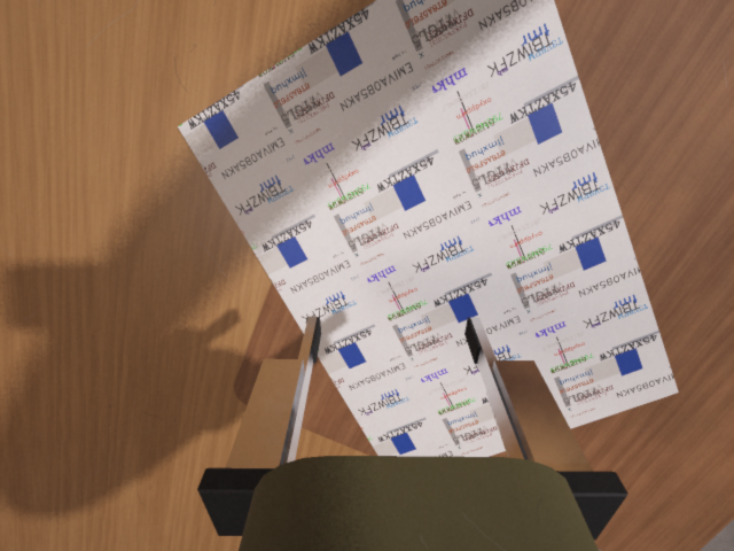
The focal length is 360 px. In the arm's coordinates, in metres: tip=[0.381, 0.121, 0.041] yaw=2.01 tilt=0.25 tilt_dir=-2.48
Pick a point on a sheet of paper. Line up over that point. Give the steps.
Sheet of paper: at (439, 217)
Where the gripper would land: (392, 270)
Offset right in the image ≈ 0.027 m
Offset up in the image ≈ 0.035 m
Image right, in the arm's axes = (cos(yaw), sin(yaw)) = (cos(2.01), sin(2.01)) = (-0.425, 0.905)
Image up, in the arm's axes = (-sin(yaw), cos(yaw)) = (-0.905, -0.425)
Move = offset right × image right + offset up × image up = 0.027 × (-0.425, 0.905) + 0.035 × (-0.905, -0.425) = (-0.043, 0.010) m
New position = tip + move = (0.381, 0.121) + (-0.043, 0.010) = (0.338, 0.131) m
Length of the move = √((-0.043)² + 0.010²) = 0.044 m
Lined up before the move (within 0.02 m)? 0.044 ≥ 0.02, so no
